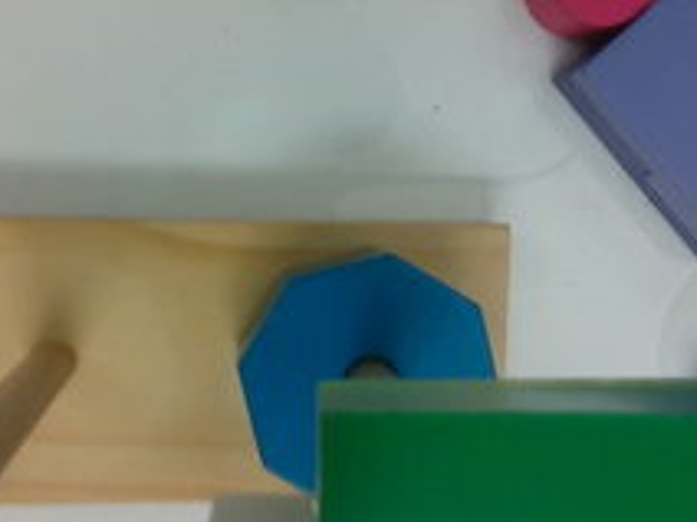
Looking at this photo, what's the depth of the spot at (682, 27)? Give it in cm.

29.9 centimeters.

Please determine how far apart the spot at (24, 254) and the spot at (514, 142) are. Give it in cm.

15.5 centimeters.

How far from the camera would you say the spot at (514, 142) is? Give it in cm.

32.3 centimeters.

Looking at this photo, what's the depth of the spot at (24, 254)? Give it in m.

0.291 meters.

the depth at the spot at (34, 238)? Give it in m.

0.291 meters.

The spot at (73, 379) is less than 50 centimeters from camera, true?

Yes.

